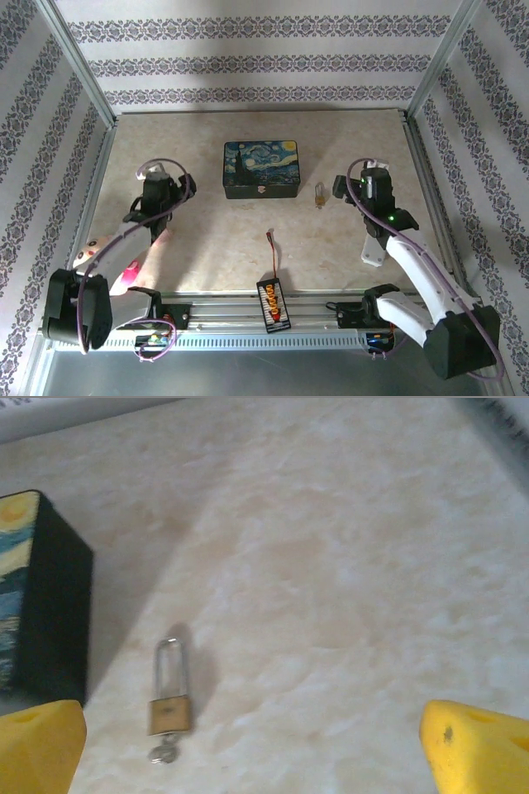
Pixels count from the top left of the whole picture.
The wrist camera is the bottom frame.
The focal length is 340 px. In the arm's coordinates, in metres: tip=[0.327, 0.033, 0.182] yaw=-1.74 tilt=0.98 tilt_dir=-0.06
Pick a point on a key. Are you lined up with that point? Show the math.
Key: at (161, 753)
Where the gripper would land, going straight down: (291, 757)
Gap right in the picture ≈ -0.095 m
Gap up in the picture ≈ 0.004 m
Picture right, in the arm's axes = (cos(yaw), sin(yaw)) = (cos(-1.74), sin(-1.74)) = (-0.168, -0.986)
Picture up, in the arm's axes = (-sin(yaw), cos(yaw)) = (0.986, -0.168)
Move = gap right × picture right + gap up × picture up = -0.095 × (-0.168, -0.986) + 0.004 × (0.986, -0.168) = (0.020, 0.093) m
New position = tip + move = (0.327, 0.033) + (0.020, 0.093) = (0.347, 0.126) m
Distance to move = √(0.020² + 0.093²) = 0.095 m
Lined up (within 0.02 m)? 0.095 ≥ 0.02, so no
